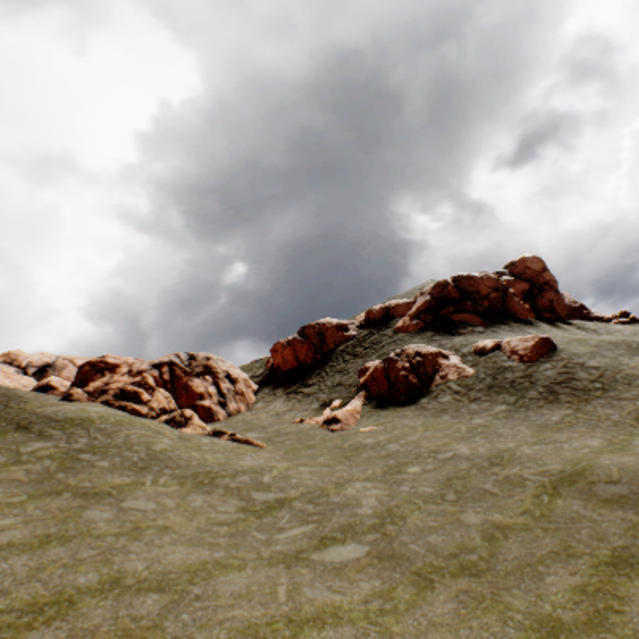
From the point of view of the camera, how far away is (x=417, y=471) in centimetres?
1965

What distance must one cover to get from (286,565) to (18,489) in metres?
9.56

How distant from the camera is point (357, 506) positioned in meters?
17.0

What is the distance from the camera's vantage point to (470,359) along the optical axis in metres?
31.9

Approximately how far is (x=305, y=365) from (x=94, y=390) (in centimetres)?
1771

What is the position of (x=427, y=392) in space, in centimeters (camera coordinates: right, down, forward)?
(662, 438, 3052)

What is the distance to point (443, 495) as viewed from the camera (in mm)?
17166

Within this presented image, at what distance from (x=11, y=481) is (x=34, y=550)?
546 cm

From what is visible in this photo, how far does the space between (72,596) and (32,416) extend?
14.7 metres

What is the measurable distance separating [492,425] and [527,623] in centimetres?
1417

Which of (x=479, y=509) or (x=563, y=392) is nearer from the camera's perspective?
(x=479, y=509)

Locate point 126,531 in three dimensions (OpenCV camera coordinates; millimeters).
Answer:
(-5168, 5748, 14867)

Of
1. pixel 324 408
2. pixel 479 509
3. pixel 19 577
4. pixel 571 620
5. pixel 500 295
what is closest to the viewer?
pixel 571 620

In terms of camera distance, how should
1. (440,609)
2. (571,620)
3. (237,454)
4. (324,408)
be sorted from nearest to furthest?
(571,620) → (440,609) → (237,454) → (324,408)

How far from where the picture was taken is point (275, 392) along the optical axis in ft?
133

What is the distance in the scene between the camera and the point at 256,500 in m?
17.9

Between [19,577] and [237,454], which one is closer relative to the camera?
[19,577]

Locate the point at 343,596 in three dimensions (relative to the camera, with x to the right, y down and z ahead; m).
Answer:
(0.60, 6.13, 11.77)

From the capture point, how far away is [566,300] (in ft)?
165

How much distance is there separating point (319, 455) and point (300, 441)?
10.4 ft

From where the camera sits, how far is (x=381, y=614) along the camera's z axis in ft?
36.2

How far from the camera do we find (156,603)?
443 inches

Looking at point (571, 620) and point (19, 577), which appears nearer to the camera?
point (571, 620)
